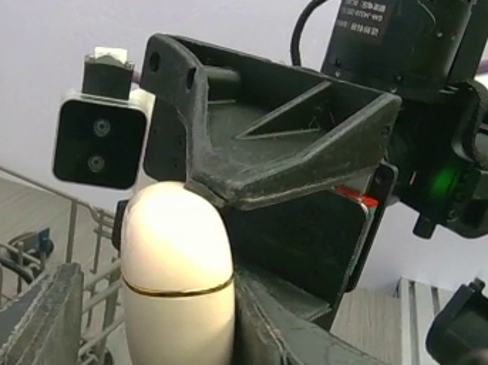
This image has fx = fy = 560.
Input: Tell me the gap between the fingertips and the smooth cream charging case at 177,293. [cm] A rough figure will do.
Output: 4 centimetres
